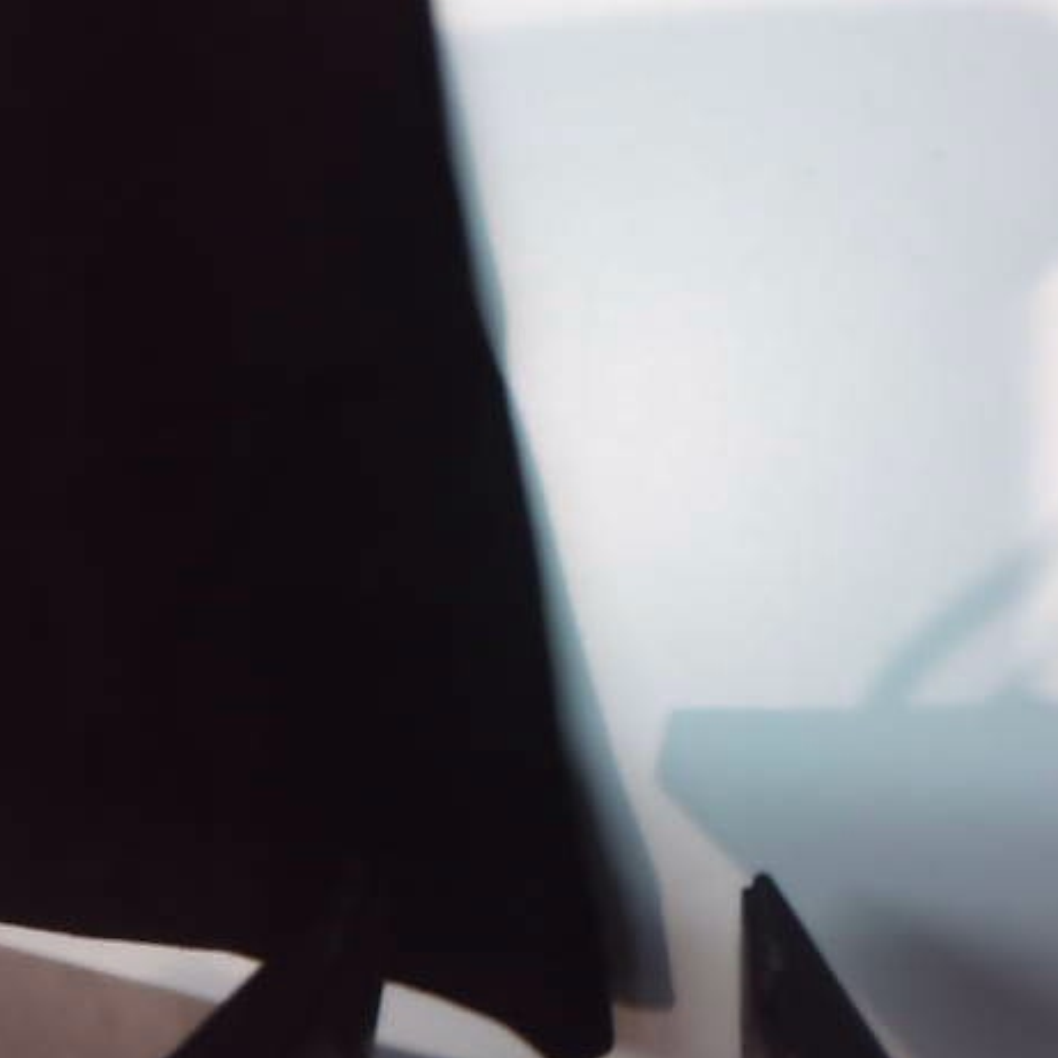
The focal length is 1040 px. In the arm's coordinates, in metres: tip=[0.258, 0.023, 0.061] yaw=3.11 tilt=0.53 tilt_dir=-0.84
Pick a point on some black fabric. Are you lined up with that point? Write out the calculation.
Black fabric: at (232, 650)
Going straight down, the gripper lands at: (712, 762)
Gap right in the image ~ -0.073 m
Gap up in the image ~ 0.005 m
Image right, in the arm's axes = (cos(yaw), sin(yaw)) = (cos(3.11), sin(3.11)) = (-1.000, 0.032)
Image up, in the arm's axes = (-sin(yaw), cos(yaw)) = (-0.032, -1.000)
Move = gap right * image right + gap up * image up = -0.073 * (-1.000, 0.032) + 0.005 * (-0.032, -1.000) = (0.073, -0.007) m
New position = tip + move = (0.258, 0.023) + (0.073, -0.007) = (0.331, 0.016) m
Length of the move = sqrt(0.073**2 + (-0.007)**2) = 0.073 m
Lined up (within 0.02 m)? 0.073 >= 0.02, so no
